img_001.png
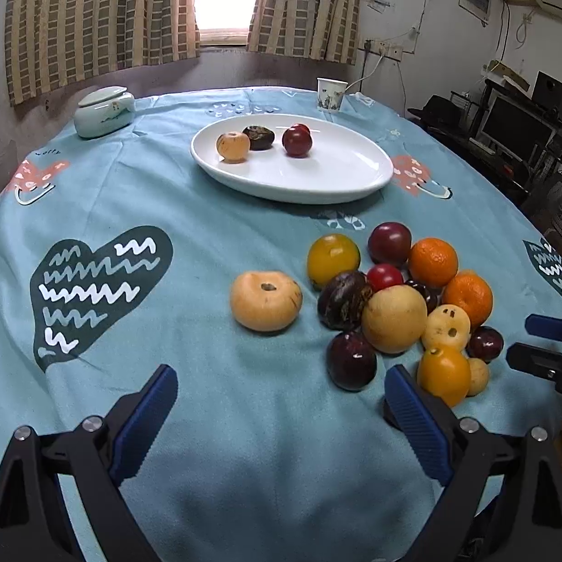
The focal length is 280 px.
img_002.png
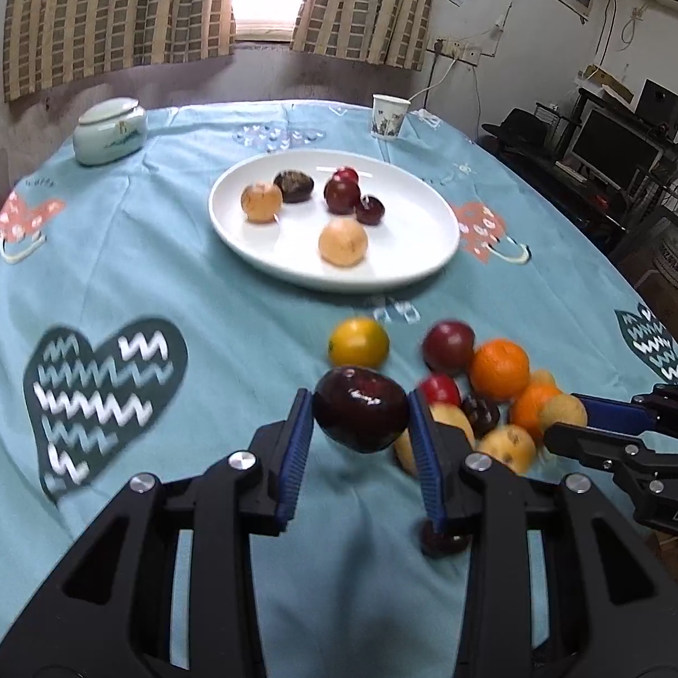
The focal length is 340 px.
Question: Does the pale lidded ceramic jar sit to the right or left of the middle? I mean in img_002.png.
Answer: left

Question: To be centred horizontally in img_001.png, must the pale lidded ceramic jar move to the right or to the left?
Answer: right

